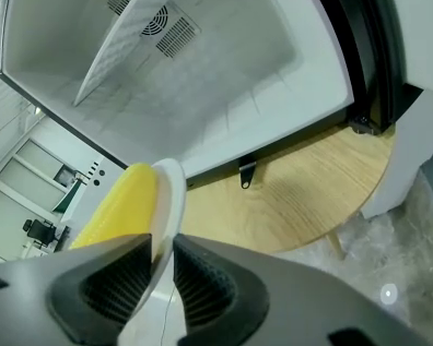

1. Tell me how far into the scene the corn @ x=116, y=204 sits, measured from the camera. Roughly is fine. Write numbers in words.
One hundred eleven millimetres
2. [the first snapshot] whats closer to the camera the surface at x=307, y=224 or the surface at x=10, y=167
The surface at x=307, y=224
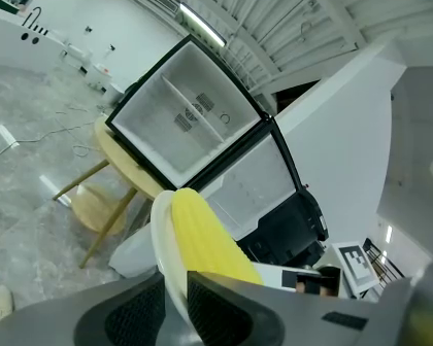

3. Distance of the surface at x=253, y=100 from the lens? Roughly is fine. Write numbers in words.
Five hundred seventy-eight millimetres
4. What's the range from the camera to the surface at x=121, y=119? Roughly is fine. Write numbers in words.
Five hundred thirty-three millimetres
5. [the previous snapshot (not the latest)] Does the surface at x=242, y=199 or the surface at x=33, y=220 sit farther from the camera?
The surface at x=33, y=220
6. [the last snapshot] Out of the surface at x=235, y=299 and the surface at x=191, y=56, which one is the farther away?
The surface at x=191, y=56
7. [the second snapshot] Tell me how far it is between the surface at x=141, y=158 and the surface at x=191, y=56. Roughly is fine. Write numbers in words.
Four hundred forty-seven millimetres
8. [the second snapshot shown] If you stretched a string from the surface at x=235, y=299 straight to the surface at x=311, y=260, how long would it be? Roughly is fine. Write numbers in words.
One thousand eight hundred fifty-three millimetres
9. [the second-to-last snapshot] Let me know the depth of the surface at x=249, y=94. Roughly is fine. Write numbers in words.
Three hundred thirty-one millimetres
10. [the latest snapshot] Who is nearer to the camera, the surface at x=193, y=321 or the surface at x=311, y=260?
The surface at x=193, y=321
